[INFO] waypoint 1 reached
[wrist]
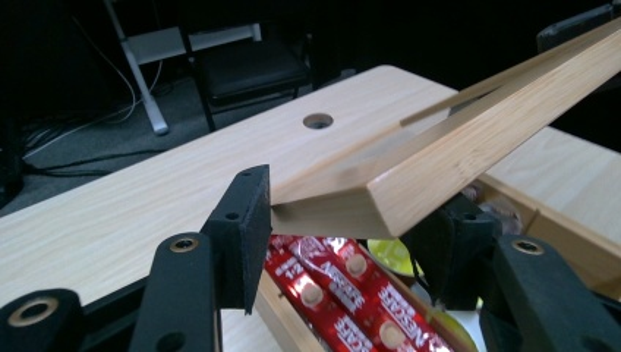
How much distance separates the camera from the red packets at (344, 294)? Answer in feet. 0.7 feet.
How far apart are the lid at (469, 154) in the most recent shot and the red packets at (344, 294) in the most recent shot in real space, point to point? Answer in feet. 0.5 feet.
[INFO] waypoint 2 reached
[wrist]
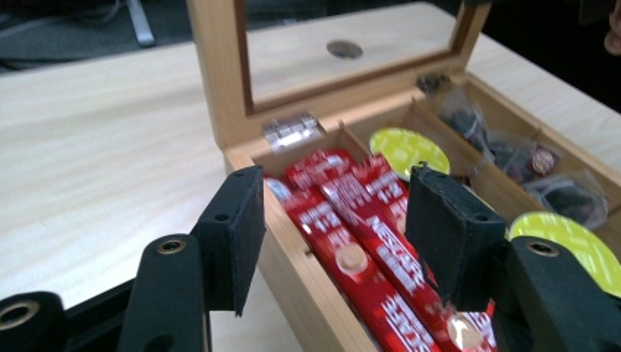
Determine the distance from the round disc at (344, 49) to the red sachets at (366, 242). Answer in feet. 1.1 feet.
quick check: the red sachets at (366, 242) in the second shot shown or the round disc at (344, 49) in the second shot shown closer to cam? The red sachets.
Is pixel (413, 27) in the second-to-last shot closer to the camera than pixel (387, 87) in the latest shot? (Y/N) N.
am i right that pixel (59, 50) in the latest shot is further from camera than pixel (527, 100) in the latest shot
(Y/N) Y.
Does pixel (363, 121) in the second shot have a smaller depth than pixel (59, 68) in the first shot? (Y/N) Y.
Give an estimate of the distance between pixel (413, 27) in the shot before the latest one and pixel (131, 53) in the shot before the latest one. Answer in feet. 4.8 feet.
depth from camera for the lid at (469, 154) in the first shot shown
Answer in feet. 0.3 feet.
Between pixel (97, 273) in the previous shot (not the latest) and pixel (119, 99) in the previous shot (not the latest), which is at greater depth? Pixel (119, 99) in the previous shot (not the latest).
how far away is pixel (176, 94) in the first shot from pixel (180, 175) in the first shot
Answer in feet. 6.0 feet.
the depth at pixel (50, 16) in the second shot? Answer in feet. 5.2 feet.
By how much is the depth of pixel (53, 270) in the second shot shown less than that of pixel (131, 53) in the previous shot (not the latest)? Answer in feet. 4.9 feet.
